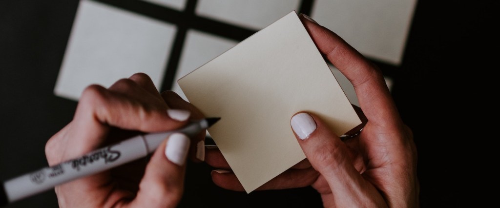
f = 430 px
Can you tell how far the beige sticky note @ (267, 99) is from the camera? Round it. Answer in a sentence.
The beige sticky note @ (267, 99) has a depth from the camera of 0.24 metres.
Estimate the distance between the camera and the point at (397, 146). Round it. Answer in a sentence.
The point at (397, 146) is at a depth of 0.26 metres.
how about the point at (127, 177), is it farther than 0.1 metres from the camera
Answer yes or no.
Yes
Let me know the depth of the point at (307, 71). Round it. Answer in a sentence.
The camera sees the point at (307, 71) at a depth of 0.24 metres.
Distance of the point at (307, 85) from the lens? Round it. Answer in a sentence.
The distance from the camera to the point at (307, 85) is 0.24 metres.
